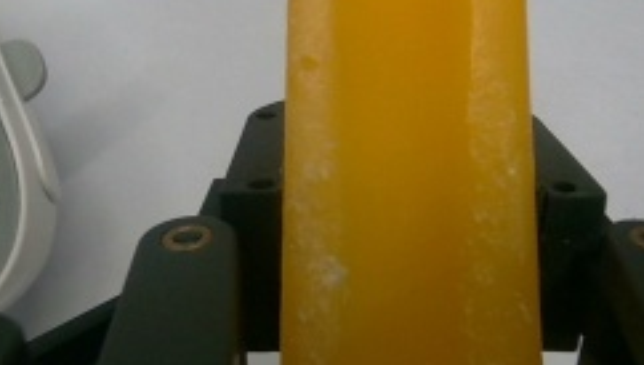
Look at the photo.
From where the picture was taken, point (x=198, y=142) is about 21.7 centimetres away.
The camera sees point (x=25, y=94) at a depth of 16.7 centimetres.
The depth at point (x=200, y=43) is 22.6 centimetres.
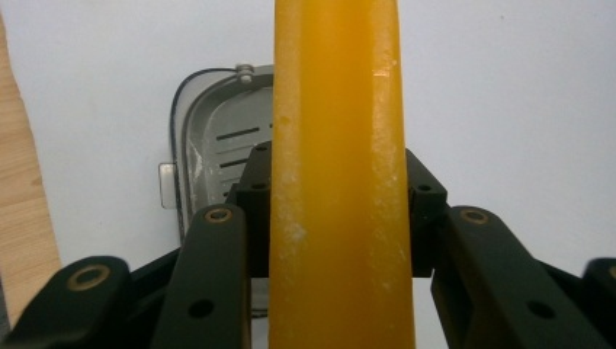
From where the picture was taken, point (x=125, y=239) is about 18.2 centimetres away.
The camera sees point (x=71, y=21) at a depth of 20.6 centimetres.
The depth at point (x=548, y=35) is 26.1 centimetres.
